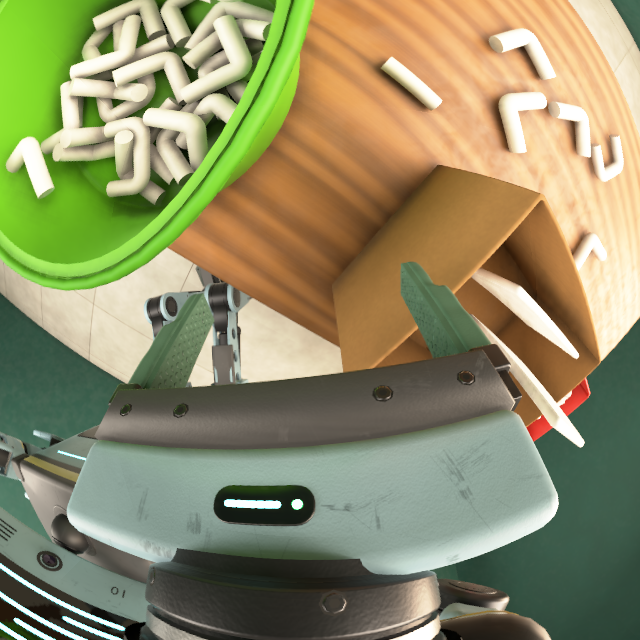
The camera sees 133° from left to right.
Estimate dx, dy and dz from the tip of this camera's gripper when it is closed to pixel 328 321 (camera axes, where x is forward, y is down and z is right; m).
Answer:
(0.339, 0.018, 0.025)

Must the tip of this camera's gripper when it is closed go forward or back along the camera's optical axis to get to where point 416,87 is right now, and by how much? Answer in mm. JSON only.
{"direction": "forward", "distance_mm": 102}

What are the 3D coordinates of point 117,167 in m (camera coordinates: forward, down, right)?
(0.273, -0.214, -0.285)

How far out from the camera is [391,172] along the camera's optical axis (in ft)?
1.132

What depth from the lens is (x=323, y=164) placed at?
1.112 feet

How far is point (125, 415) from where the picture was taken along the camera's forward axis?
6.2 cm

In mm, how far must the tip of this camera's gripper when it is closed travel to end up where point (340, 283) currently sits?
272

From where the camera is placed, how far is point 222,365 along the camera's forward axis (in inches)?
29.07

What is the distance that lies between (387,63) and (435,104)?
8.4cm

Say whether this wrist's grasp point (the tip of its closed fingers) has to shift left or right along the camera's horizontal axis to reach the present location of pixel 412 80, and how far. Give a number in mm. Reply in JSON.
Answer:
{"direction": "right", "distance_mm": 129}

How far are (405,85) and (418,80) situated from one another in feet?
0.064

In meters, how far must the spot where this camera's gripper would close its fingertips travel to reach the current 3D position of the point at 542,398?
0.247

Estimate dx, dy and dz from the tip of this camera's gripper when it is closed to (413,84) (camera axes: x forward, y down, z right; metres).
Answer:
(0.099, -0.288, 0.131)

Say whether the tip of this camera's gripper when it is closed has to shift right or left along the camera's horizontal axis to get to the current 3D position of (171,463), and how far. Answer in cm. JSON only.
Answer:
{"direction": "left", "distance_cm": 2.2}

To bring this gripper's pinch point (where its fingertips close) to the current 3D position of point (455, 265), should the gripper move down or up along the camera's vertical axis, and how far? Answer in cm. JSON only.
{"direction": "up", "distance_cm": 3.2}

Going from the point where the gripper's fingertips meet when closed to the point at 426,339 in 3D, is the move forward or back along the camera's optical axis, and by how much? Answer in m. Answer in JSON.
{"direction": "back", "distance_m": 0.035}

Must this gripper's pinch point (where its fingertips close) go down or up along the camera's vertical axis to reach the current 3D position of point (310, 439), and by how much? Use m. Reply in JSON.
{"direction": "down", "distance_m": 0.040}

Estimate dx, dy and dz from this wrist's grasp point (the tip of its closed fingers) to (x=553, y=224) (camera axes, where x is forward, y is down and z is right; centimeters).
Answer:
(1.9, -6.8, 21.5)

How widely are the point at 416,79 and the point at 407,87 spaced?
0.058 ft

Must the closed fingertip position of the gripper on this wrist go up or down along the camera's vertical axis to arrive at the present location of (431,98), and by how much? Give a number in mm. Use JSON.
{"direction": "up", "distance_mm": 275}
